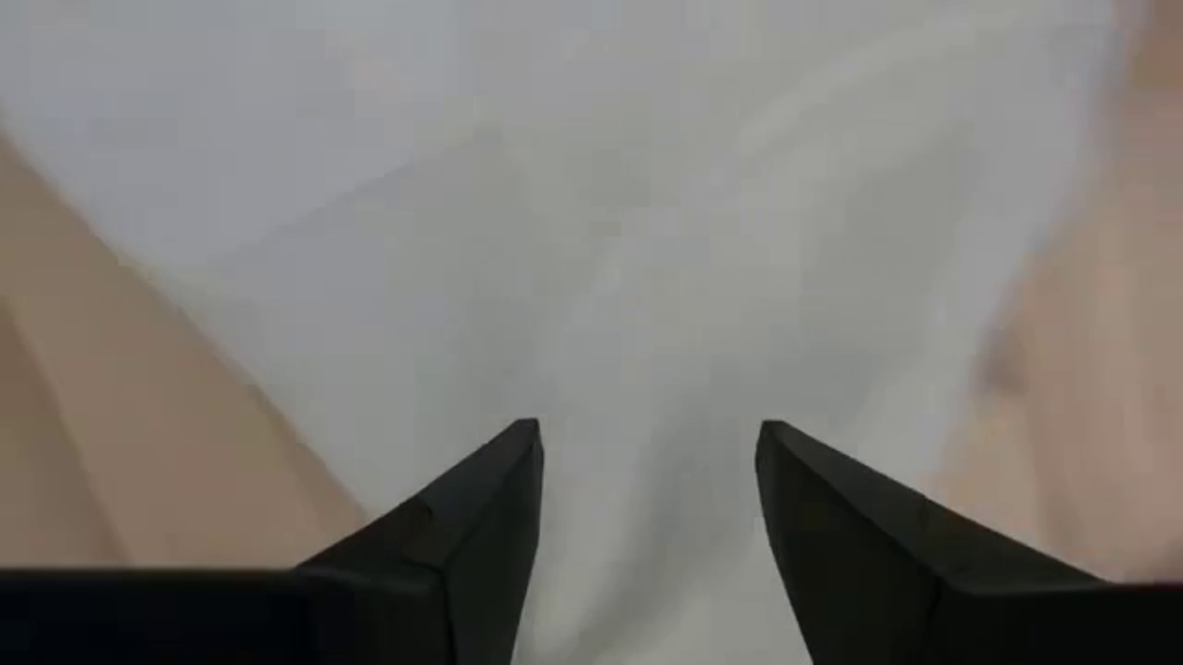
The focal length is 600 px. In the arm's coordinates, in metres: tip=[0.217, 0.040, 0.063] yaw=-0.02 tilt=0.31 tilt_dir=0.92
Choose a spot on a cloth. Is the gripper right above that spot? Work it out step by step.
Cloth: pixel (651, 222)
Where the gripper would land: (587, 373)
Offset right in the picture ≈ 0.019 m
Offset up in the picture ≈ 0.043 m
Picture right, in the arm's axes = (cos(yaw), sin(yaw)) = (cos(-0.02), sin(-0.02)) = (1.000, -0.020)
Picture up, in the arm's axes = (-sin(yaw), cos(yaw)) = (0.020, 1.000)
Move = offset right * picture right + offset up * picture up = 0.019 * (1.000, -0.020) + 0.043 * (0.020, 1.000) = (0.020, 0.043) m
Goal = tip + move = (0.217, 0.040) + (0.020, 0.043) = (0.237, 0.083) m
Length of the move = sqrt(0.020^2 + 0.043^2) = 0.047 m
Lined up (within 0.02 m)? 0.047 >= 0.02, so no
